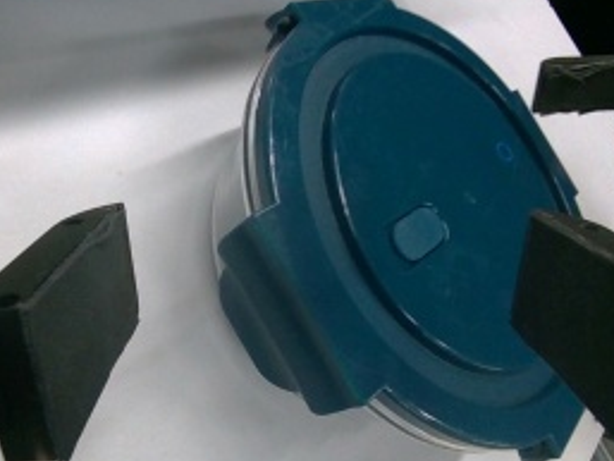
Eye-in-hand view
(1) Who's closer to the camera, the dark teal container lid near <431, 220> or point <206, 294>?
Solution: dark teal container lid near <431, 220>
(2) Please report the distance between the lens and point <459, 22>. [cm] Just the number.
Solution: 36.5
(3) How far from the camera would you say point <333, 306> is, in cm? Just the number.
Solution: 12.1
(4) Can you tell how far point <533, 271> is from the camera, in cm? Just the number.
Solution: 10.0
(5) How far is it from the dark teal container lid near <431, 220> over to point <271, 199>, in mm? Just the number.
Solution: 51
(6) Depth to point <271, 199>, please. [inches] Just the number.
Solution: 4.9
